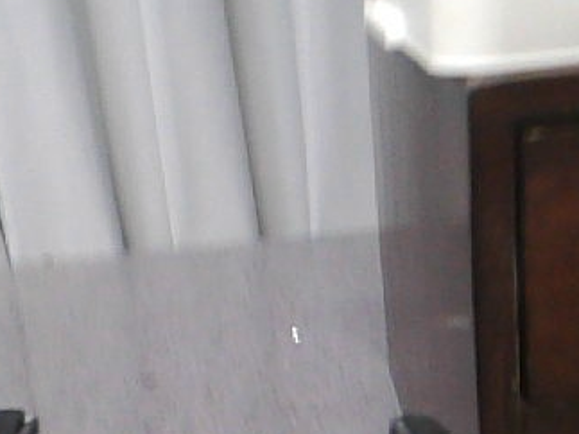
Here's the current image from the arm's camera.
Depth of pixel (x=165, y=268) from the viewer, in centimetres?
About 74.4 centimetres.
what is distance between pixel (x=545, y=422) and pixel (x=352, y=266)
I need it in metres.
About 0.442 metres.
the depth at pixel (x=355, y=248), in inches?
About 29.2 inches.
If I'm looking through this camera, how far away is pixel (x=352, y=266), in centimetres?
About 70.4 centimetres.
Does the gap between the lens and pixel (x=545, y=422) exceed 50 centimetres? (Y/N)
N.
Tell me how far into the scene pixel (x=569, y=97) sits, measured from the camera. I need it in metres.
About 0.238 metres.
